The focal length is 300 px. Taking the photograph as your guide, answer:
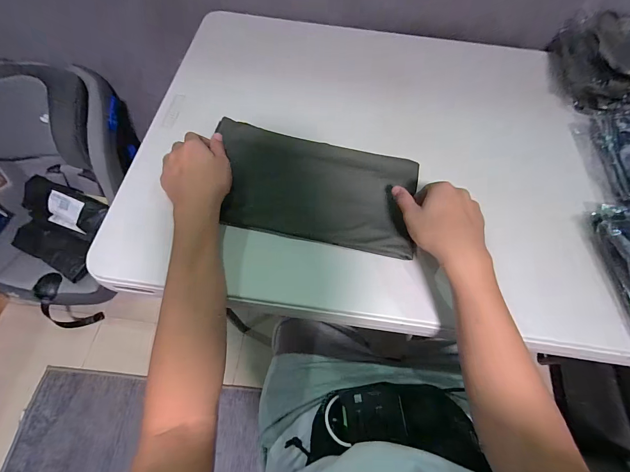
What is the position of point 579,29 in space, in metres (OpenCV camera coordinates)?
(0.490, -0.382, 0.559)

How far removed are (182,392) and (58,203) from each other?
3.122 ft

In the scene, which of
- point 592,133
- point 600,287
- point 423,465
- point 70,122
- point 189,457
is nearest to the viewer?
point 189,457

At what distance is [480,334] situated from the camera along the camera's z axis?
0.309 m

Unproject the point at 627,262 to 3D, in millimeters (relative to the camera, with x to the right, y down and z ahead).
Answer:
(397, 34, 384)

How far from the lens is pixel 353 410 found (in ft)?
1.308

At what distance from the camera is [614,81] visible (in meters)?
0.498

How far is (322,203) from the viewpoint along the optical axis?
17.87 inches

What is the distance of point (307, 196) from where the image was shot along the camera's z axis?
0.457m

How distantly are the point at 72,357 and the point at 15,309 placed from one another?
275 millimetres

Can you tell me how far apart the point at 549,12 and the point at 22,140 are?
1.367m

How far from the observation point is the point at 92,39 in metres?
0.790

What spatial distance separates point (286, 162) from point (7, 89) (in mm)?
893

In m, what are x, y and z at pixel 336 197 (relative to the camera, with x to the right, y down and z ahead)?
(0.033, -0.058, 0.456)

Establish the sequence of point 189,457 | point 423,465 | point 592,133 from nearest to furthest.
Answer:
point 189,457 → point 423,465 → point 592,133

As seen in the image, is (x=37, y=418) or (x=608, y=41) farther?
(x=37, y=418)

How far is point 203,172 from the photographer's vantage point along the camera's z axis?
0.386m

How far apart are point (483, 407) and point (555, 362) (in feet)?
3.263

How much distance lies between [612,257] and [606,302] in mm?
64

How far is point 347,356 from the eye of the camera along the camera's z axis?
54.4 centimetres

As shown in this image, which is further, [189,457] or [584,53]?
[584,53]

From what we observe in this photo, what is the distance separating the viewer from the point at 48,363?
997 mm

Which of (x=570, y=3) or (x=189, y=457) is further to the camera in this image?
(x=570, y=3)
